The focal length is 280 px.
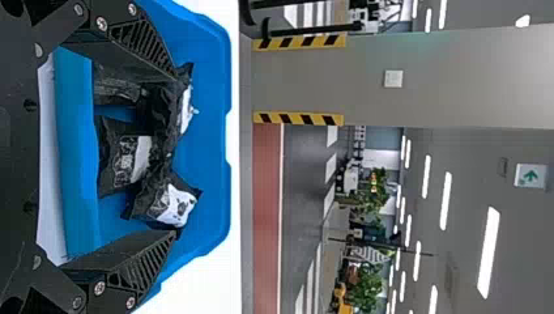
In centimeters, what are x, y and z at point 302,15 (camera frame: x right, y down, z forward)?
(33.5, -187.9, 375.1)

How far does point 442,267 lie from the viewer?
5937mm

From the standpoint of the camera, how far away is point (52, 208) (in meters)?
0.255

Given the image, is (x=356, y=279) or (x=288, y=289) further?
(x=356, y=279)

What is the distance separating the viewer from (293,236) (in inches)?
174.91

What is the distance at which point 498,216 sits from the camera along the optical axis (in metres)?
3.681

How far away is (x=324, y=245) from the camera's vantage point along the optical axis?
24.354ft

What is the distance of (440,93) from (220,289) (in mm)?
2096

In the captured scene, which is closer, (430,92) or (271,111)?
(430,92)

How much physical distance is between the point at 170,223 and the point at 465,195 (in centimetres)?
582.2

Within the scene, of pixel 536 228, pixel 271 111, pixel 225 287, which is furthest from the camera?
pixel 536 228

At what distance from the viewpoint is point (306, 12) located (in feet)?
12.778

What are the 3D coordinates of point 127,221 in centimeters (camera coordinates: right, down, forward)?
(-19.0, 8.4, 35.7)

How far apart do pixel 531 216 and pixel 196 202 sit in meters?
3.839

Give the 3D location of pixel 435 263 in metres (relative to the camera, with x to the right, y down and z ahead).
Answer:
(3.640, 2.475, 6.444)

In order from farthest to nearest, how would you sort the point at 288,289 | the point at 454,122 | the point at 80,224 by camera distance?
1. the point at 288,289
2. the point at 454,122
3. the point at 80,224

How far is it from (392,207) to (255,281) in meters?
9.652

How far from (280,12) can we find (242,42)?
42.22 inches

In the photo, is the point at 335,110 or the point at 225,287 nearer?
the point at 225,287

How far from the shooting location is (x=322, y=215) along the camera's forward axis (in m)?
6.939

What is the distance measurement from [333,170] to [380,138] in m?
3.781

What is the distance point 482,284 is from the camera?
3.938 metres

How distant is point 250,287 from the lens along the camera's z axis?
9.066 feet
